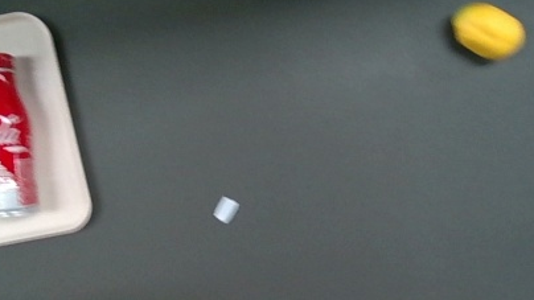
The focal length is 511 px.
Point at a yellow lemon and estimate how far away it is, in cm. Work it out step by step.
Location: (488, 32)
Edge pixels: (453, 15), (520, 48)
Apparent span = √((520 - 453)² + (48 - 15)²) = 75 px
Real span ≈ 9.0 cm
Distance = focal length × real span / apparent span = 511 × 9.0 / 75 = 61.3 cm
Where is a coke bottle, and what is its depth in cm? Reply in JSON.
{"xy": [8, 135], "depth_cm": 59.2}
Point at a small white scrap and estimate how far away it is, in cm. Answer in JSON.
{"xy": [225, 210], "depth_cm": 64.9}
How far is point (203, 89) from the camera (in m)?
0.63
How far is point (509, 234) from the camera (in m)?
0.67
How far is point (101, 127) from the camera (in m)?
0.63
